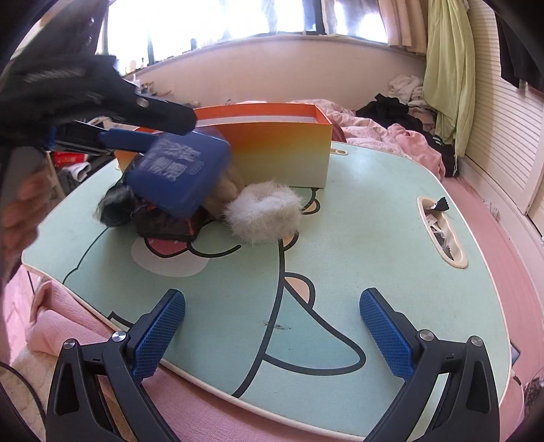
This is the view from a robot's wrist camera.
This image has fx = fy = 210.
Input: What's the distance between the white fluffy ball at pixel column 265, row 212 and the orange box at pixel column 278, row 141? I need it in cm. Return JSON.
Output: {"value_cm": 7.5}
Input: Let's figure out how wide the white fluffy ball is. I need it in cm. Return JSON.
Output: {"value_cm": 5.5}
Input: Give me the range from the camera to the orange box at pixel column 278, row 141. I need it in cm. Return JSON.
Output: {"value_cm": 17.2}
